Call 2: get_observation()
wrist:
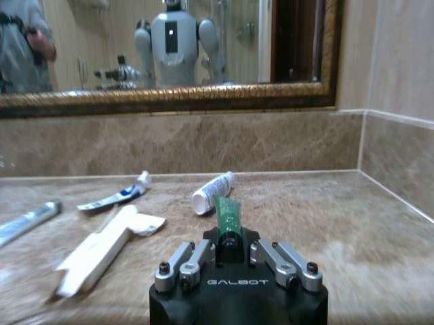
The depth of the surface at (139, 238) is 15 inches.
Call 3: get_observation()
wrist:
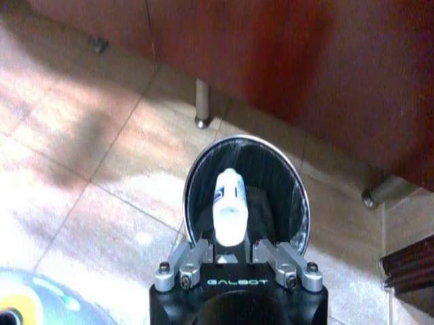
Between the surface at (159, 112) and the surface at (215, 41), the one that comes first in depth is the surface at (215, 41).
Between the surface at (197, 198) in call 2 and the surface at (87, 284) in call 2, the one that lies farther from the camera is the surface at (197, 198) in call 2.
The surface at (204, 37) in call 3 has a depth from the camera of 21 inches.
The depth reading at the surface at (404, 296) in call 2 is 10 inches.
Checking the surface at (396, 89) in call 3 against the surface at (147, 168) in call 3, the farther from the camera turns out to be the surface at (147, 168) in call 3.
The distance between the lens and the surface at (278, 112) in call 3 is 23 inches.
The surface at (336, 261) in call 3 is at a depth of 26 inches.
